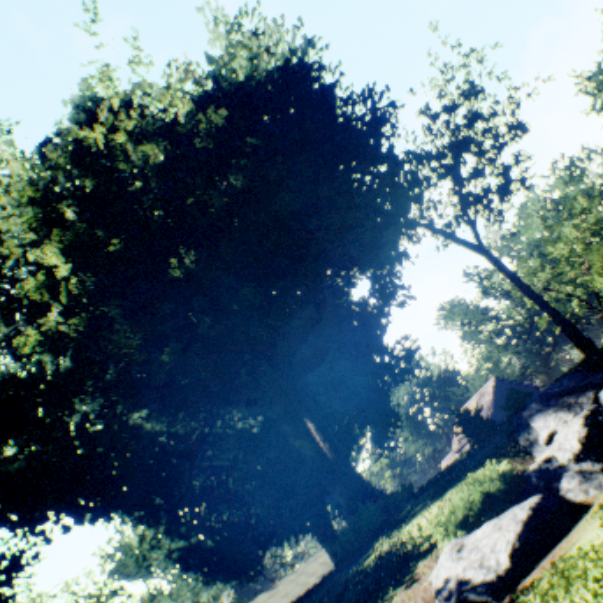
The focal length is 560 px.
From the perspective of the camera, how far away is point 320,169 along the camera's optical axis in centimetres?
3109

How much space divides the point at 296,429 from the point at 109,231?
1451cm

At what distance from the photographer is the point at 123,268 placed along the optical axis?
26701 mm

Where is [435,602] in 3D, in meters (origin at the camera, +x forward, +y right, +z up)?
(13.05, 3.18, -7.03)

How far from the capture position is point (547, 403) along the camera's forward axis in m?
18.2

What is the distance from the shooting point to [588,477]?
1432cm

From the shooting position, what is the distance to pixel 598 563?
8.50 m

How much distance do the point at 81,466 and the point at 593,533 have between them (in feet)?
80.5

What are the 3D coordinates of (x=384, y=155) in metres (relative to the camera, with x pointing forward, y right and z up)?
(30.38, 4.63, 8.07)

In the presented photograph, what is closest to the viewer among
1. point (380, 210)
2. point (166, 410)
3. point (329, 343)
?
point (166, 410)

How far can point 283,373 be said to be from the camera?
28824 mm

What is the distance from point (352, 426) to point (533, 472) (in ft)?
127

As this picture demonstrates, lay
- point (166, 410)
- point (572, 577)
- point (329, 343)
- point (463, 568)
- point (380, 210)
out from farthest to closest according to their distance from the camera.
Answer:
point (329, 343) > point (380, 210) > point (166, 410) > point (463, 568) > point (572, 577)

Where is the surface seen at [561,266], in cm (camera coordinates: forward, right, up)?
(6583, 3235, 445)

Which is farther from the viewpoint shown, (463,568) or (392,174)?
(392,174)

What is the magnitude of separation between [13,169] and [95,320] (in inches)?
358

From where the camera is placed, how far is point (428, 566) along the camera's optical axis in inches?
577

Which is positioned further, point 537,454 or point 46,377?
point 46,377

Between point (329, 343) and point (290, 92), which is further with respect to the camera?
point (329, 343)

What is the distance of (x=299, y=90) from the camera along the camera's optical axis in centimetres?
2796

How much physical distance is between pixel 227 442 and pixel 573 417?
21.7 m

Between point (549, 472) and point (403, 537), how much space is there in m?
5.73

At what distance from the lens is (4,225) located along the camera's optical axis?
27.7 metres
